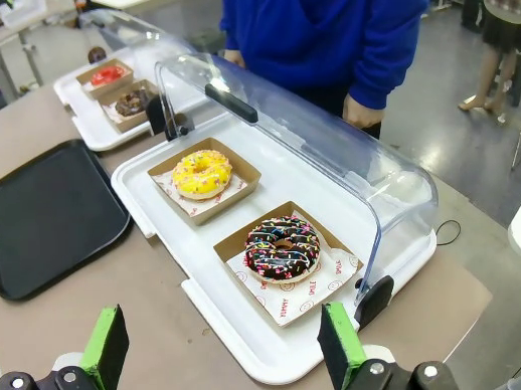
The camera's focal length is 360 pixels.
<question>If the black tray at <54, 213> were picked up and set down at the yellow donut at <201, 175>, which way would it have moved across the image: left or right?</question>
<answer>right</answer>
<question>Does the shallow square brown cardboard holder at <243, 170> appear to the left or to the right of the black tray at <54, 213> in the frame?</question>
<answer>right</answer>
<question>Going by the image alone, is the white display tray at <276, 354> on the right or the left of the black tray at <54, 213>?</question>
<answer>right</answer>
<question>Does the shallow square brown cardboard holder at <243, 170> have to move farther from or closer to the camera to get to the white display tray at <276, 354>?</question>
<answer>closer</answer>
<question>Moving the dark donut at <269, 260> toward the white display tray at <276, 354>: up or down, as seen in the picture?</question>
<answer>down</answer>
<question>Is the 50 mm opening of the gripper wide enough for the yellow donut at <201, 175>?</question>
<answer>no</answer>
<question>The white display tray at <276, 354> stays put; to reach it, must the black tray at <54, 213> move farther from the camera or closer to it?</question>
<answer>closer</answer>
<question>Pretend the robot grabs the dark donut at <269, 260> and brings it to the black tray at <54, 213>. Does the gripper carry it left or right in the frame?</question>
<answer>left</answer>
